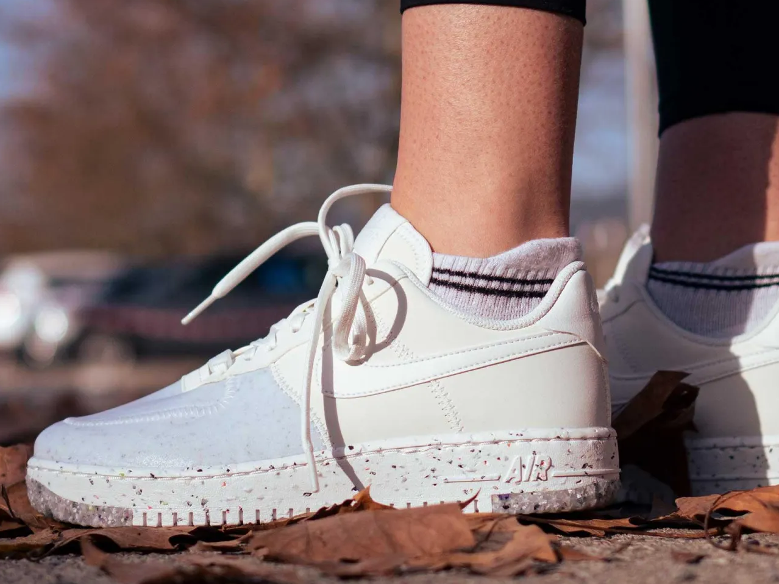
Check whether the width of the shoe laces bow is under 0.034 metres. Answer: No.
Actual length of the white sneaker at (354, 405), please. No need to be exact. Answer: 0.27 metres.
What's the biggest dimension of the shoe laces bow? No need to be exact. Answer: 0.14 metres.
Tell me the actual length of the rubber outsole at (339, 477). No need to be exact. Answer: 0.27 metres.
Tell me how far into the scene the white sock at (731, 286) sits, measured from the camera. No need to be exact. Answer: 0.86 metres.
